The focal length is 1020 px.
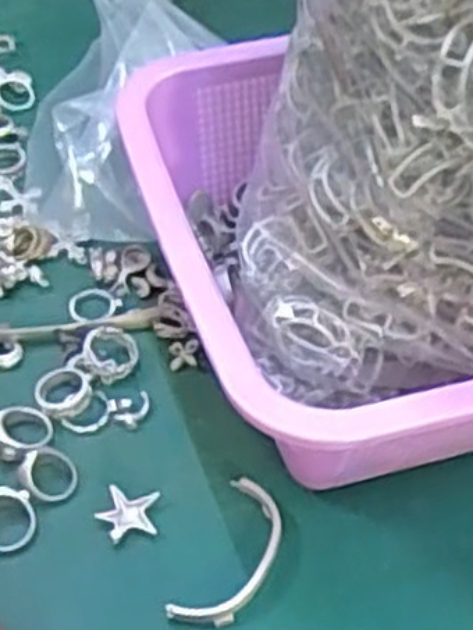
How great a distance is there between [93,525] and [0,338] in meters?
0.106

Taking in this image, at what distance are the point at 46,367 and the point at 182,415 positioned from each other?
62 millimetres

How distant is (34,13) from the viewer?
0.642 metres

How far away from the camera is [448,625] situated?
0.364 m

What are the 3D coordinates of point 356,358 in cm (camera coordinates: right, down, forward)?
(4.3, 1.6, 36.9)

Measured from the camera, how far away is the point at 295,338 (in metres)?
0.374

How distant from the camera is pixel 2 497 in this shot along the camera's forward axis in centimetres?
38.5

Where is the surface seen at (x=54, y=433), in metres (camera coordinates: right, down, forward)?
(-0.075, 0.049, 0.415)

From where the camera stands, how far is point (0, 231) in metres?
0.491

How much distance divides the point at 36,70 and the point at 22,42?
0.133ft

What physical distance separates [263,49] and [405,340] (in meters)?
0.168

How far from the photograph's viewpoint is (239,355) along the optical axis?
342 millimetres

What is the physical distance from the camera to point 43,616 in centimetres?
35.9

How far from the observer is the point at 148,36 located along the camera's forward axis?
0.491m

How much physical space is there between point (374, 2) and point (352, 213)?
6.6cm

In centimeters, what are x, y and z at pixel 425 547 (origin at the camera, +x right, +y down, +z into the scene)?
(7.2, 8.9, 38.6)

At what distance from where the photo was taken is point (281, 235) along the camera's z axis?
0.388 m
